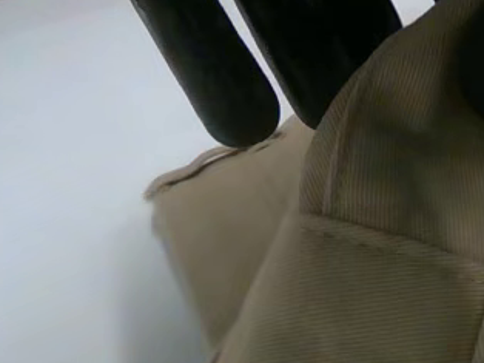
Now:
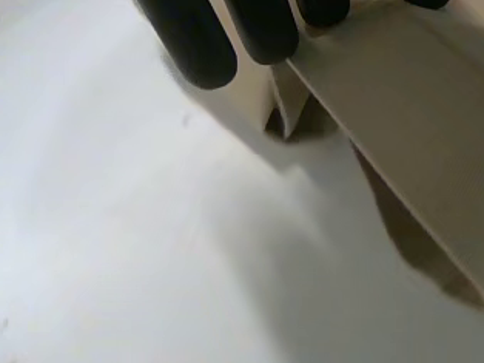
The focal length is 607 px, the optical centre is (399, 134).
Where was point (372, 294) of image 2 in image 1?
out of view
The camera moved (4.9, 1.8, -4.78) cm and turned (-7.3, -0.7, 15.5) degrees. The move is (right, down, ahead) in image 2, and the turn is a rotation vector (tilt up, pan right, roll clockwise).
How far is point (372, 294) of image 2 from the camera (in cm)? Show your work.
In image 1: out of view, so can't triangulate
Estimated depth ≈ 19.0 cm
